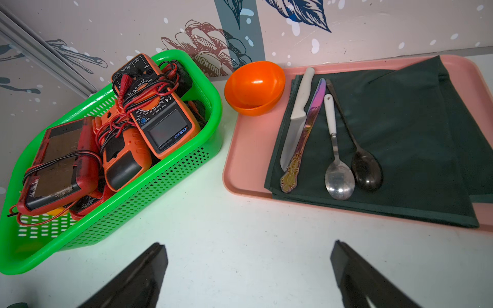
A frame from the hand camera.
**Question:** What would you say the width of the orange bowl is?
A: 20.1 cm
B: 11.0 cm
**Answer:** B

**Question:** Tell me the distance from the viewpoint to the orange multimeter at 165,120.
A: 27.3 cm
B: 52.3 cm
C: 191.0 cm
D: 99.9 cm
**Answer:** A

